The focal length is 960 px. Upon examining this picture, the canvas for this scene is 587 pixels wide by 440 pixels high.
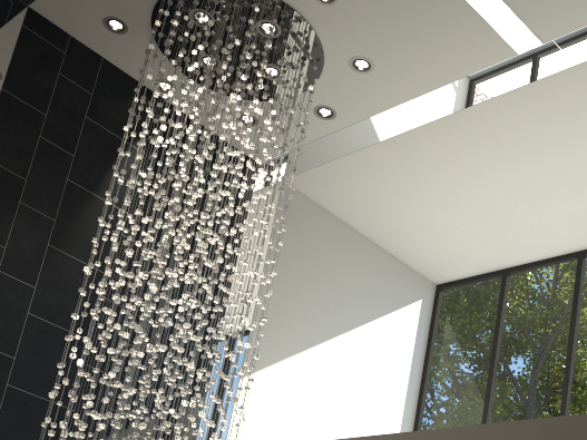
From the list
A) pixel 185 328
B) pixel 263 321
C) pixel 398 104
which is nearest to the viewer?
pixel 185 328

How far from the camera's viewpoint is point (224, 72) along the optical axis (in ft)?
26.1

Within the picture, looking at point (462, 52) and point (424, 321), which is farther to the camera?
point (424, 321)

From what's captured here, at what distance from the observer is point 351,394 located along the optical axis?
9.14m

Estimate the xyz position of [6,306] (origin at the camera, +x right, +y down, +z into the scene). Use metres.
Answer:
(-2.04, 0.63, 6.97)

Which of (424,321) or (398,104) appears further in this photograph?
(424,321)

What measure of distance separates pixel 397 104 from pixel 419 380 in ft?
10.7

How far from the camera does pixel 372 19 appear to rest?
23.2ft

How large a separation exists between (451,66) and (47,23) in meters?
3.07

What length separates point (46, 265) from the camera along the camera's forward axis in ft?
23.9

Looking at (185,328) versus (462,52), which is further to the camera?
(462,52)

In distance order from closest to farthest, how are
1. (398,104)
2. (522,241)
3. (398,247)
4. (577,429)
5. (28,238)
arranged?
1. (577,429)
2. (28,238)
3. (398,104)
4. (522,241)
5. (398,247)

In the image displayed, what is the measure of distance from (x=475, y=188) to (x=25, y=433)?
4.36 metres

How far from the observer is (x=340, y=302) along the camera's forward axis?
9.33 meters

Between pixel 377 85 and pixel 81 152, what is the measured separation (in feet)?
7.61

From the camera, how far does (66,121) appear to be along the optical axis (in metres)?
7.73

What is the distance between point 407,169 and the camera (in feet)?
28.2

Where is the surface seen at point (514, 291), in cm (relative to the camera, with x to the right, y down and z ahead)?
(220, 70, 958)

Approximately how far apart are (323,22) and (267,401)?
10.5 feet

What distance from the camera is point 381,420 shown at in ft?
30.6

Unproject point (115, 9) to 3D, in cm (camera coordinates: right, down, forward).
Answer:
(-129, -148, 759)

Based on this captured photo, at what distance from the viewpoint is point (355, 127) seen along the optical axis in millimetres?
8224

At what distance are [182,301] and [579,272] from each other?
4.19 m
